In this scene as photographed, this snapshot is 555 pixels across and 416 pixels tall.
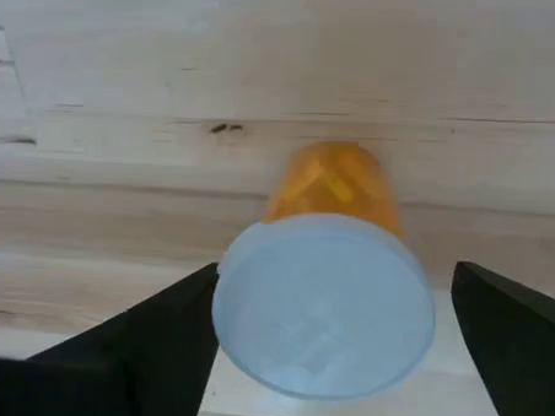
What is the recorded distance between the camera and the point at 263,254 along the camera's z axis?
0.241 feet

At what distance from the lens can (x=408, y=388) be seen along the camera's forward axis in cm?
17.4

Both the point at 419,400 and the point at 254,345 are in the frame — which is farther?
the point at 419,400

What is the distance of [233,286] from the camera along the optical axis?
79 millimetres

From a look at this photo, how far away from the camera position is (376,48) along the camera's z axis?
0.377ft

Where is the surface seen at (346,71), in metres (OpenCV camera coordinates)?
(0.021, -0.041, 0.119)

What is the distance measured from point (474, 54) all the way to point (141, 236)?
0.435ft

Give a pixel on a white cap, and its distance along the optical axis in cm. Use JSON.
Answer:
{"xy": [324, 304], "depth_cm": 7.6}

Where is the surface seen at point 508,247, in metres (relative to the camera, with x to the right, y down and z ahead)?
(0.082, 0.014, 0.135)

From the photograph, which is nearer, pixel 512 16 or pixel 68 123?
pixel 512 16

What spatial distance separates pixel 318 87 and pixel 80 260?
0.400 ft

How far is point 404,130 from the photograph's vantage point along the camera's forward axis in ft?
0.407

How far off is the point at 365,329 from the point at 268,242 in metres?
0.027

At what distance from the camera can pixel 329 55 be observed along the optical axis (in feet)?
0.388

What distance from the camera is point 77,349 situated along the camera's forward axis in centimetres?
6.4

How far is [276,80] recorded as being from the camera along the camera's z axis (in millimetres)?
124

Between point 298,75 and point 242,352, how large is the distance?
8.2 centimetres
